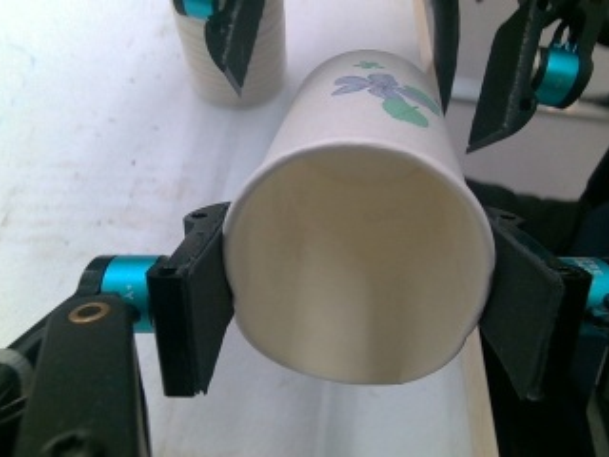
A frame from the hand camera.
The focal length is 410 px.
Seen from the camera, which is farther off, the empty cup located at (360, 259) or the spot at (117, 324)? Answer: the empty cup located at (360, 259)
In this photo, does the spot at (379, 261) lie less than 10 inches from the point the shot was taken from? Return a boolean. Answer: true
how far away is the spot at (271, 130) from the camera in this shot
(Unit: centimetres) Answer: 29 centimetres
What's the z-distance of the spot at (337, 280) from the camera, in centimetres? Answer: 12 centimetres
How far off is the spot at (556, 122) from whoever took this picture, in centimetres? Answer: 99 centimetres
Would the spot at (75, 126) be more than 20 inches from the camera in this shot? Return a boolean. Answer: false
